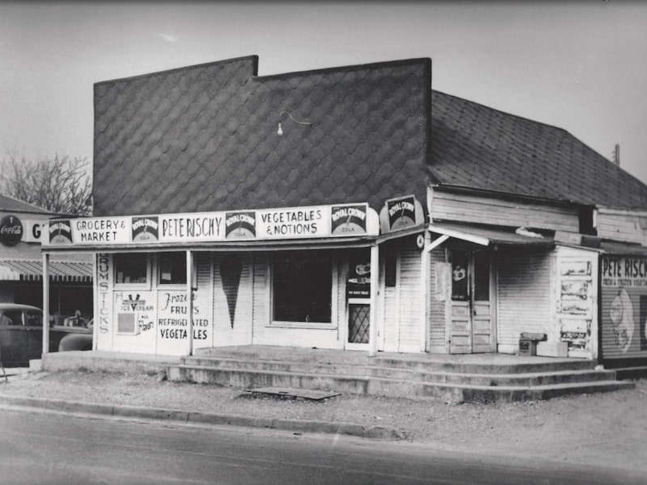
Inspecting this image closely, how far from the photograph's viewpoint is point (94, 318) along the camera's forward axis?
19.7 m

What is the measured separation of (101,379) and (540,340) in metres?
8.89

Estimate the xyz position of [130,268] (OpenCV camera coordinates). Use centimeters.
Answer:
(-464, 62, 1925)

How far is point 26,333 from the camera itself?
20.0m

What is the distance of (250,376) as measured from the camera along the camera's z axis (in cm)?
1484

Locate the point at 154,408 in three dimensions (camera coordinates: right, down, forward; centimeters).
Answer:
(-279, 275, 1322)

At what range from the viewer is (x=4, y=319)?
19.9 m

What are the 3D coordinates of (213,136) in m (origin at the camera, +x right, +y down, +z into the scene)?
(-2.58, -2.49, 18.75)

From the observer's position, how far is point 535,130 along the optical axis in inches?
809

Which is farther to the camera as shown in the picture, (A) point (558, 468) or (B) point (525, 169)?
(B) point (525, 169)

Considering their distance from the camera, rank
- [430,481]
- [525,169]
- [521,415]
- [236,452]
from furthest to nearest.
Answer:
1. [525,169]
2. [521,415]
3. [236,452]
4. [430,481]

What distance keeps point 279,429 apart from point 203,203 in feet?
26.5

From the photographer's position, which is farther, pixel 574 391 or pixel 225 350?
pixel 225 350

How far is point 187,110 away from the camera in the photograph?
758 inches

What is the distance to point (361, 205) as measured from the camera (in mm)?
14634

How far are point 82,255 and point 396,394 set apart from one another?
15624 millimetres

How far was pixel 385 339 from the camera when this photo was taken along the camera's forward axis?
51.9 ft

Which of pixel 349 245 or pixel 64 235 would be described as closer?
pixel 349 245

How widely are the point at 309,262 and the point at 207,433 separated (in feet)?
20.9

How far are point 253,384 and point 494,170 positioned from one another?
22.5 feet

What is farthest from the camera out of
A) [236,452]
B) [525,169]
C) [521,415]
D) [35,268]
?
[35,268]

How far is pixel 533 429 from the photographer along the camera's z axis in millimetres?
11019

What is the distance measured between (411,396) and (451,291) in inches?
130
